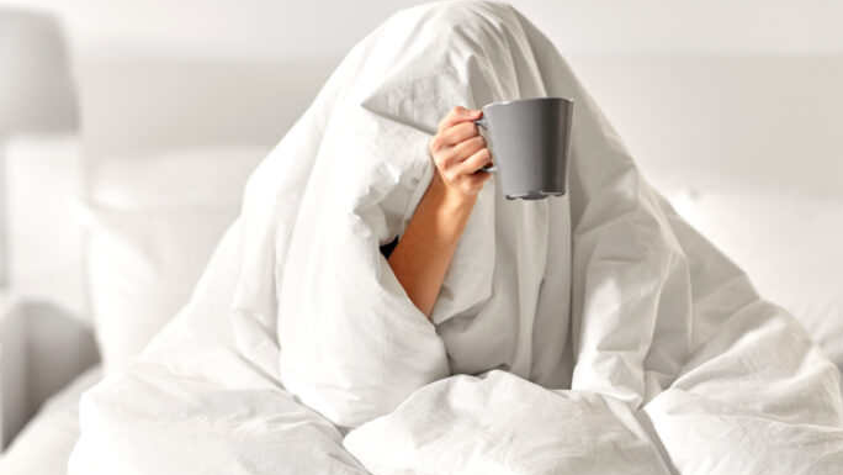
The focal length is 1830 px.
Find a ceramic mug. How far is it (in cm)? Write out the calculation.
Position in the image: (529, 144)
Edge pixels: (525, 99), (534, 199)
Span in the image = sqrt((534 - 525)^2 + (199 - 99)^2) = 100 px
Physical span ≈ 10.0 cm
Distance = focal length * physical span / span in the image = 1830 * 10.0 / 100 = 183.0 cm
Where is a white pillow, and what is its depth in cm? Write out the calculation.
Position in the image: (157, 237)
Edge pixels: (100, 351), (206, 148)
Span in the image = sqrt((206 - 100)^2 + (351 - 148)^2) = 229 px
Physical span ≈ 38.4 cm
Distance = focal length * physical span / span in the image = 1830 * 38.4 / 229 = 306.9 cm
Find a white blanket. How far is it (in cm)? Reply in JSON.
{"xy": [487, 395], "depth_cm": 196.9}
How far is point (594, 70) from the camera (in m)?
3.381
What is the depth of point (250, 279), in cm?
224.4
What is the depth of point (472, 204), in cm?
203.4
